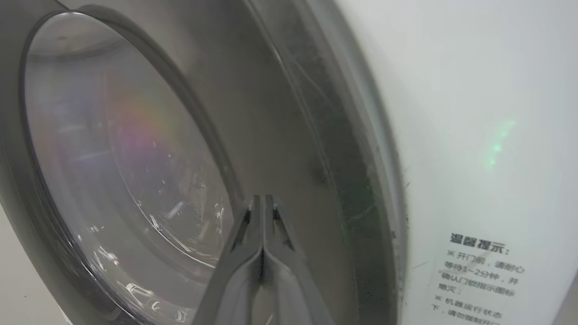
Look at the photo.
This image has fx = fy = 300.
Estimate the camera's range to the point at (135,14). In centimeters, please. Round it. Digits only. 12
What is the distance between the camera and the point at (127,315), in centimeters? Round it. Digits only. 30
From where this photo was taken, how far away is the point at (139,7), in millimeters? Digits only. 117
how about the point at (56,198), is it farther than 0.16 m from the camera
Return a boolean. True
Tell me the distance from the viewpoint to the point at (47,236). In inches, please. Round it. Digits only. 11
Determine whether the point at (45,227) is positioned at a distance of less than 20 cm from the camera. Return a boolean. False
